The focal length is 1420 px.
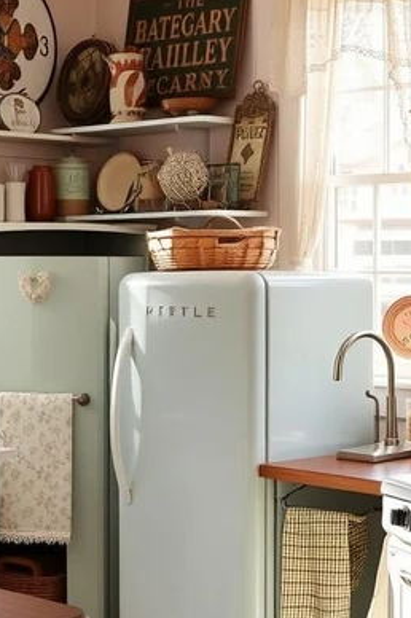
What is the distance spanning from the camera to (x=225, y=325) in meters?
4.26

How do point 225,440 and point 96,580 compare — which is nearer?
point 225,440

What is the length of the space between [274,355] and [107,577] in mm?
1362

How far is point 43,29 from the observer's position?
19.6 feet

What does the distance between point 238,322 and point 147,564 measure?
0.87m

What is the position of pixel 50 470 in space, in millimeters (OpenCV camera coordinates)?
(-569, 593, 5161)

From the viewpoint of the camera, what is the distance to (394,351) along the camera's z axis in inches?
196

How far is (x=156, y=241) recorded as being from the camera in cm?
472

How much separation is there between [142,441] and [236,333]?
539 millimetres

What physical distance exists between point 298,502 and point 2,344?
1.53 meters

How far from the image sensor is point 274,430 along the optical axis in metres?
4.26

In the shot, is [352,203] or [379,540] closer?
[379,540]

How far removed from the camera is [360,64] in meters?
5.16

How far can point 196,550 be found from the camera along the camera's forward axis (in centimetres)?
434

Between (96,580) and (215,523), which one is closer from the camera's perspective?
(215,523)

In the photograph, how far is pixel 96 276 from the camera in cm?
520

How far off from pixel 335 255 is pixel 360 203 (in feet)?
0.73

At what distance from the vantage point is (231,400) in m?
4.25

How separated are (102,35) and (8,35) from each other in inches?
17.7

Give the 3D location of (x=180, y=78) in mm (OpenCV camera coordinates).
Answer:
(-98, -907, 5633)

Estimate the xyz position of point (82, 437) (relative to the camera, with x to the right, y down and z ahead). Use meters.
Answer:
(-0.45, 0.47, 5.18)
